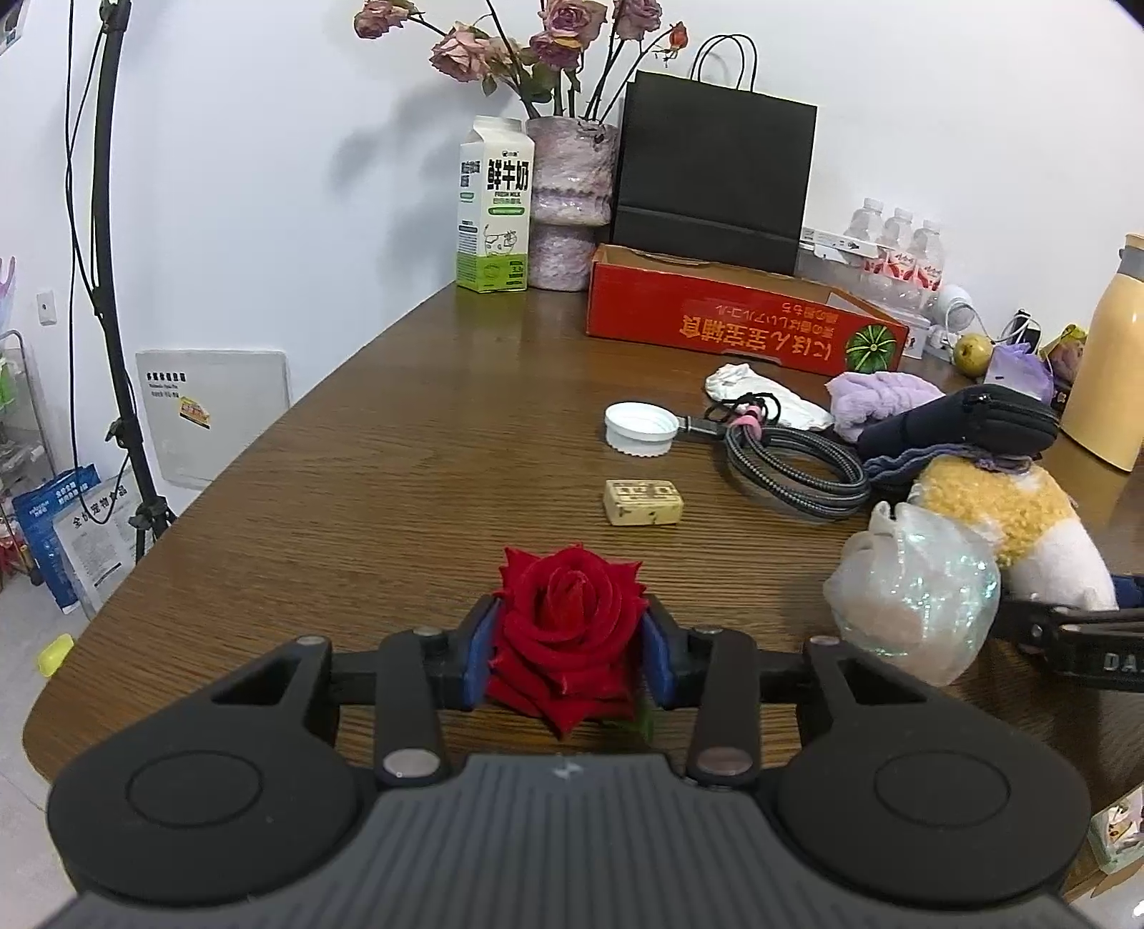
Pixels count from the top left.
the red cardboard box range from camera	0.460 m.
the white cap at (641, 430) width, estimated	0.039 m.
the black pouch at (991, 417)/the purple cloth at (859, 398) closer to camera	The black pouch.
